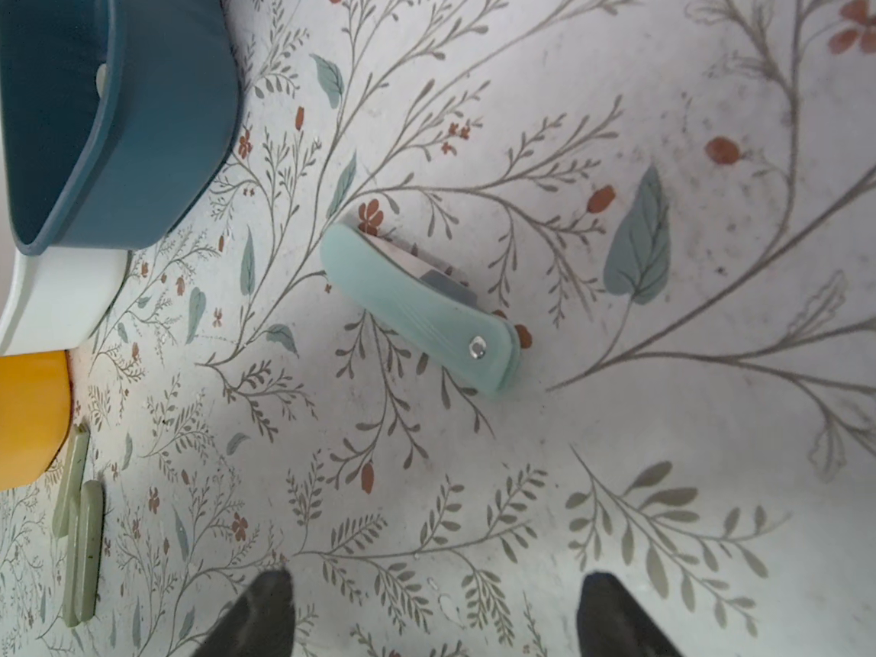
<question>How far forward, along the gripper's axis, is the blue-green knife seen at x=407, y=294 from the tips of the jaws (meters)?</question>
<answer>About 0.101 m</answer>
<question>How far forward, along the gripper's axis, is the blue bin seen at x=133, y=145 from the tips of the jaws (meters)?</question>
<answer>About 0.176 m</answer>
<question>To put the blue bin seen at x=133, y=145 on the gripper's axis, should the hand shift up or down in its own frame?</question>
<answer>Up</answer>
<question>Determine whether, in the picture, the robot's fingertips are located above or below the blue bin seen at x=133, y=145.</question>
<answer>Below</answer>
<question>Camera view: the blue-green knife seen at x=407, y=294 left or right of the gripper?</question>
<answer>Left</answer>
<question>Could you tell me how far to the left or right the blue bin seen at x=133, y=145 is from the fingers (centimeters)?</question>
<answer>13.9 cm to the left</answer>
